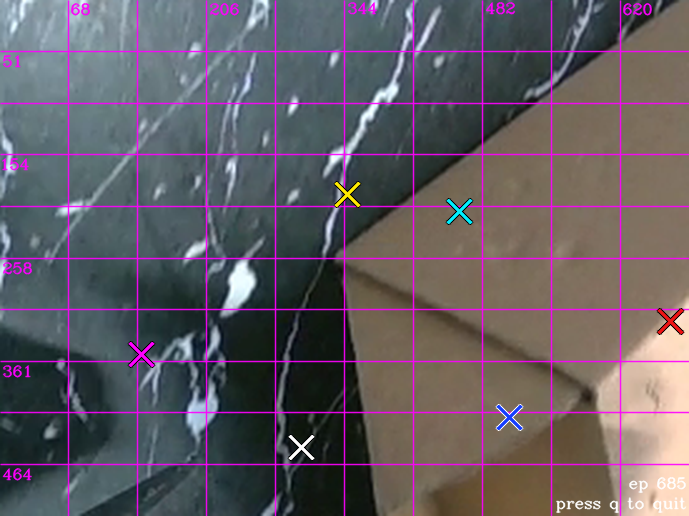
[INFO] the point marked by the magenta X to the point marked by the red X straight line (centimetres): 8.1
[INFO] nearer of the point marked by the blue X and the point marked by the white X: point marked by the blue X
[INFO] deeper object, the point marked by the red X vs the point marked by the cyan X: point marked by the cyan X
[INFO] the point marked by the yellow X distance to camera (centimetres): 17.4
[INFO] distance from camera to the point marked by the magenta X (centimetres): 15.8
